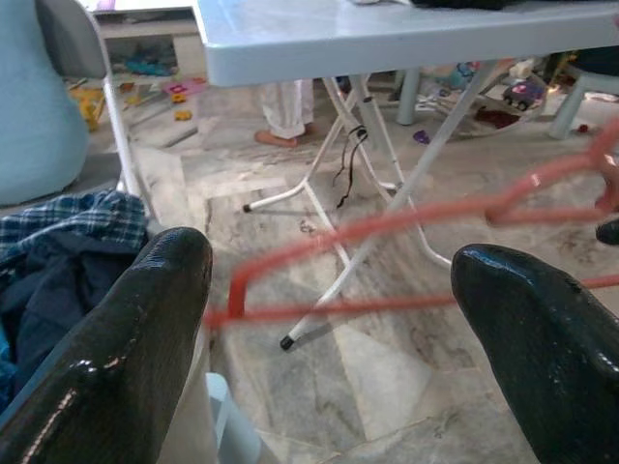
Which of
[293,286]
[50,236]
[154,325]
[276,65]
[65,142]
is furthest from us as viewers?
[293,286]

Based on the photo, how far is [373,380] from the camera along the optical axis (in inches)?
35.88

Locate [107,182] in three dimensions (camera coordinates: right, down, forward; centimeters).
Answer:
(-41.1, -9.9, 79.2)

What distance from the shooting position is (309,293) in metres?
1.100

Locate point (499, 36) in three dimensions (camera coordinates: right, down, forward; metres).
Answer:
(0.230, -0.239, 0.479)

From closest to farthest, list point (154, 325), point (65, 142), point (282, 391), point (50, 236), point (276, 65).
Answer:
point (154, 325) → point (50, 236) → point (276, 65) → point (65, 142) → point (282, 391)

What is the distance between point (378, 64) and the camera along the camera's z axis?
0.457 metres

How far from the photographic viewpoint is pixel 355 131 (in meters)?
0.980

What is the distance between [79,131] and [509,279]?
86.8 cm

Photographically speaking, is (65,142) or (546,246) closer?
(65,142)

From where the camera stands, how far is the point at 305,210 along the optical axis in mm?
1373

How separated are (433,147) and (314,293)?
509 millimetres

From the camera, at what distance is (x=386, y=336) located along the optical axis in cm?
99.7

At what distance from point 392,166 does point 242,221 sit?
0.634 metres

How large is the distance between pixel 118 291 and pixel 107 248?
0.981 ft

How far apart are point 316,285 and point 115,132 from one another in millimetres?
633

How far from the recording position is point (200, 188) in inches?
57.84

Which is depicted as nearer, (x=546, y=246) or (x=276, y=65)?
(x=276, y=65)

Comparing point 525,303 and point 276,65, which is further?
point 276,65

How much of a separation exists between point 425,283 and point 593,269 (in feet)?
1.727

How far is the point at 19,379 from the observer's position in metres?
0.249

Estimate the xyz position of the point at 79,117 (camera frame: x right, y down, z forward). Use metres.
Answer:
(-0.452, -0.222, 0.765)

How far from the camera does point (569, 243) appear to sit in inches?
49.73
